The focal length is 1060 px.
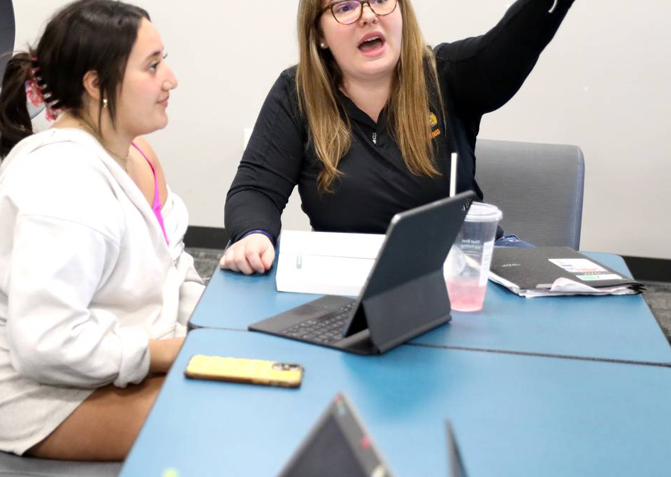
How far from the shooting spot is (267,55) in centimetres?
402

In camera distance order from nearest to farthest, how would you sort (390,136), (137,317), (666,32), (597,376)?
(597,376) < (137,317) < (390,136) < (666,32)

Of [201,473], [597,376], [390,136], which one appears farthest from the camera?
[390,136]

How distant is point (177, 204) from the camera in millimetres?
2112

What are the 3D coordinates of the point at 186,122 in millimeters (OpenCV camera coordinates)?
(-583, -453, 4089)

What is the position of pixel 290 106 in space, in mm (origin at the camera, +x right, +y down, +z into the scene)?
(-95, -278, 2223)

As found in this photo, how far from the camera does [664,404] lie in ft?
4.62

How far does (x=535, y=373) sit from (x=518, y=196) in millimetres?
1152

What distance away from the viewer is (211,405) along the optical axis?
1.29 metres

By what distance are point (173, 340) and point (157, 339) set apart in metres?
0.03

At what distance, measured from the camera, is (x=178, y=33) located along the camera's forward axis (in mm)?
3999

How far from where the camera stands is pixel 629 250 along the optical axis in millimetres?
4183

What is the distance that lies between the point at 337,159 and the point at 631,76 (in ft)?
7.19

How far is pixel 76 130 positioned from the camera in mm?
1716

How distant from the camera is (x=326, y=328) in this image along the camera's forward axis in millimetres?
1571

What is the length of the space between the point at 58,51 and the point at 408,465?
1006 mm

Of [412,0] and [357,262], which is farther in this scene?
[412,0]

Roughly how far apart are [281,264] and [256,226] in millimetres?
217

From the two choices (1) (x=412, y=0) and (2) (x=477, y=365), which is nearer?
(2) (x=477, y=365)

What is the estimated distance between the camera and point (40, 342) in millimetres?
1524

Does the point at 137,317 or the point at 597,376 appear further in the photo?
the point at 137,317

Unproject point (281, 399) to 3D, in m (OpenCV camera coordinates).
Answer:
(-0.07, 0.20, 1.33)

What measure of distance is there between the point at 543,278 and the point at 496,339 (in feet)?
0.99
